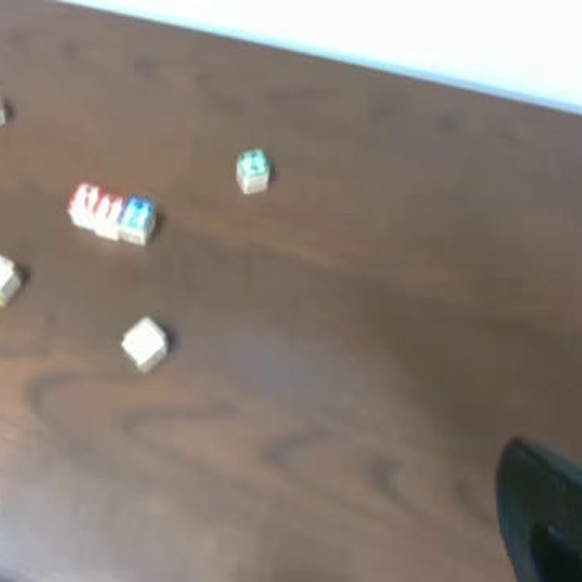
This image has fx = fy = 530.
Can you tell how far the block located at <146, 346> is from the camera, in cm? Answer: Approx. 50.1 centimetres
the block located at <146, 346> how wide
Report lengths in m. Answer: Approx. 0.040 metres
